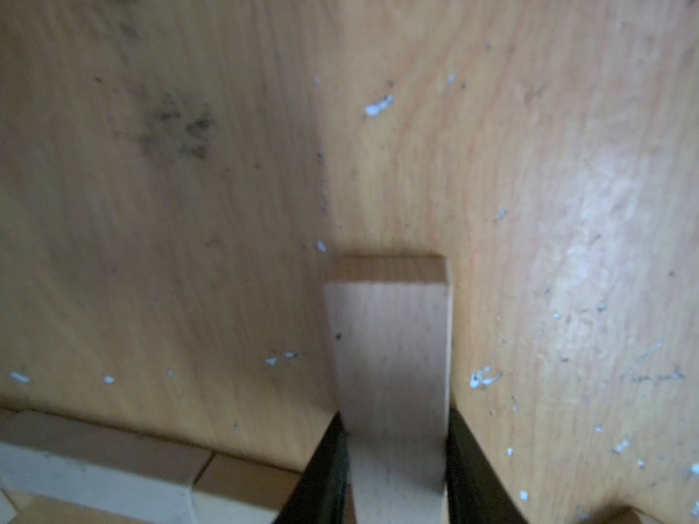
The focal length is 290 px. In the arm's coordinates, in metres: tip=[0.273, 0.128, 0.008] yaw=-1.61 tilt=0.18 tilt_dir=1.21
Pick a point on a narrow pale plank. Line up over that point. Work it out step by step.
Narrow pale plank: at (401, 472)
Going straight down, the gripper lands at: (392, 426)
Offset right in the picture ≈ 0.005 m
Offset up in the picture ≈ -0.001 m
Picture right, in the arm's axes = (cos(yaw), sin(yaw)) = (cos(-1.61), sin(-1.61)) = (-0.039, -0.999)
Picture up, in the arm's axes = (-sin(yaw), cos(yaw)) = (0.999, -0.039)
Move = offset right · picture right + offset up · picture up = 0.005 · (-0.039, -0.999) + (-0.001) · (0.999, -0.039) = (-0.001, -0.005) m
New position = tip + move = (0.273, 0.128) + (-0.001, -0.005) = (0.272, 0.123) m
Distance to move = √((-0.001)² + (-0.005)²) = 0.005 m
Lined up before moving (within 0.02 m)? 0.005 < 0.02, so yes
